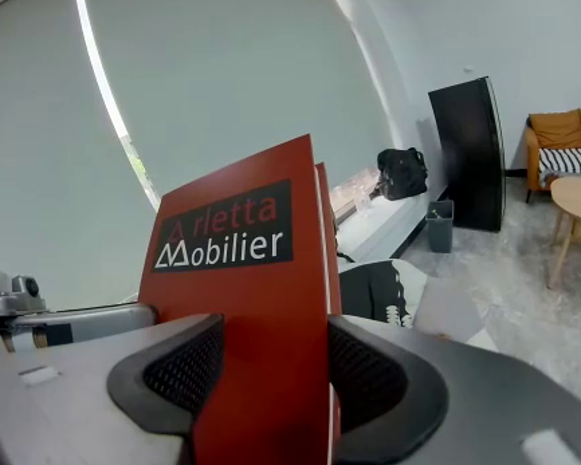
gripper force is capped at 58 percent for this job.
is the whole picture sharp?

no, the gripper fingers up close look blurry while the lettering behind them is readable.

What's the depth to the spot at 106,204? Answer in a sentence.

It's about 636 mm away.

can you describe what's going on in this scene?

a gripper with two dark padded fingers is up close to a red book-like object with a black label on its front. behind it there's a room with big pale blinds, a white ledge with a black bag on it, and a grey floor. over on the right there's a tall black panel, a small bin, a round table and an orange-brown seat with a striped cushion.

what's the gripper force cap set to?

the gripper force is capped at 58 percent.

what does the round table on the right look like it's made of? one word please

wood

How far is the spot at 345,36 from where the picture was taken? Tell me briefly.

Somewhere near 1115 mm.

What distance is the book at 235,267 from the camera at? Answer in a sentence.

The depth is 114 mm.

